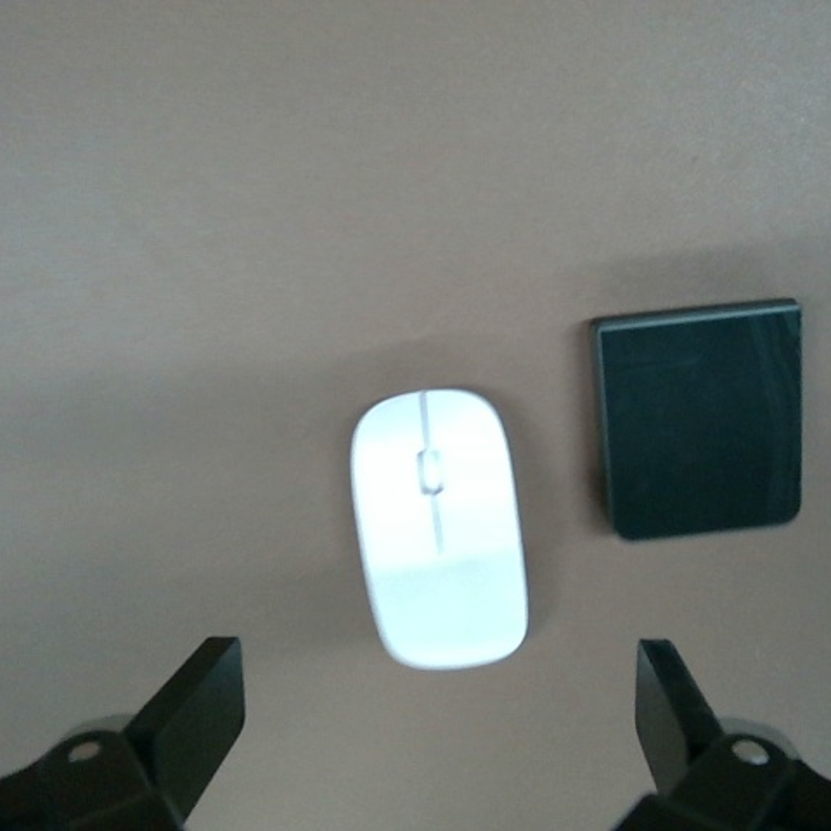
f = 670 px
Of the small black phone at (702, 421) or the white oval mouse at (438, 547), which one would someone be wrong to call the one on the left in this photo?
The small black phone.
Picture a shutter sliding down over the image from the top. Which gets covered first: the small black phone at (702, 421) or the white oval mouse at (438, 547)?
The small black phone.
Were the photo printed and hung upside down on a wall, which of the white oval mouse at (438, 547) or the small black phone at (702, 421) would be seen nearer the floor?
The small black phone.
